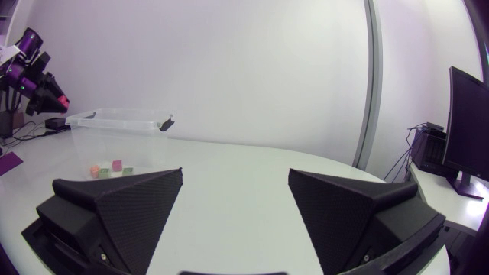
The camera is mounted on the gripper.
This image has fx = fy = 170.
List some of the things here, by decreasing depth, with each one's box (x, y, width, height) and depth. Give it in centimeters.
1. green cube: [122, 167, 12, 9], 34.4 cm
2. green cube: [99, 168, 11, 11], 33.8 cm
3. orange cube: [90, 165, 10, 14], 33.3 cm
4. clear plastic bin: [66, 108, 107, 71], 32.1 cm

